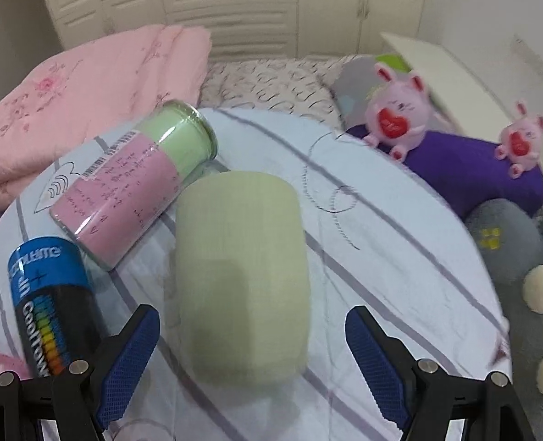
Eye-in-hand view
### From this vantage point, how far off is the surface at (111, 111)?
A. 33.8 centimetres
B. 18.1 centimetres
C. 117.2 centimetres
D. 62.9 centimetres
D

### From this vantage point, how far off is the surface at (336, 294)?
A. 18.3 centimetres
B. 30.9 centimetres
A

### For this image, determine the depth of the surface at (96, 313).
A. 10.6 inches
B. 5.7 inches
B

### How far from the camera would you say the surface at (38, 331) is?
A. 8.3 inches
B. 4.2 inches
B

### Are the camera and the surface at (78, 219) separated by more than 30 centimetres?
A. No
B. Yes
A

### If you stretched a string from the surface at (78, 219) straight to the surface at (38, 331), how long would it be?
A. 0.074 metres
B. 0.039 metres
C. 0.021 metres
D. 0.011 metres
A

